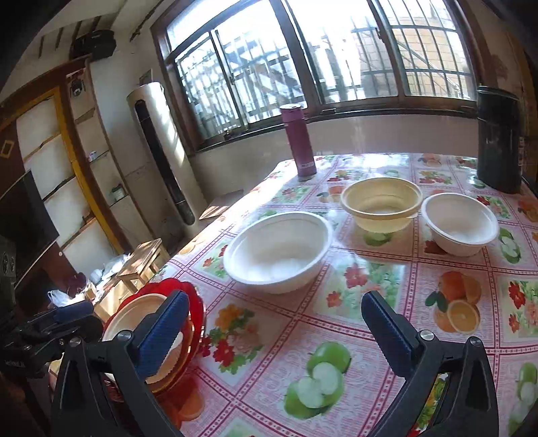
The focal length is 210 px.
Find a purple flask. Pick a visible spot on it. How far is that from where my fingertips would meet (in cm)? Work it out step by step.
Where the fingertips would meet: pixel (276, 288), depth ≈ 12.9 cm
Purple flask: pixel (299, 141), depth ≈ 56.2 cm
Forward = object depth - fingertip depth = 56.2 - 12.9 = 43.3 cm
Right of the fingertips ≈ 7.2 cm
Down from the fingertips ≈ -29.8 cm
Total distance = sqrt(forward^2 + right^2 + down^2) = sqrt(43.3^2 + 7.2^2 + (-29.8)^2) = 53.1 cm
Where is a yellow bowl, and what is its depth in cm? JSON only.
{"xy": [382, 202], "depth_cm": 36.0}
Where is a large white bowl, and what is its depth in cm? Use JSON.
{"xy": [279, 249], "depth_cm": 33.5}
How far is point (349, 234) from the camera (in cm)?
32.7
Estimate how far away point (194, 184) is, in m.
1.913
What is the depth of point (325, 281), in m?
0.263
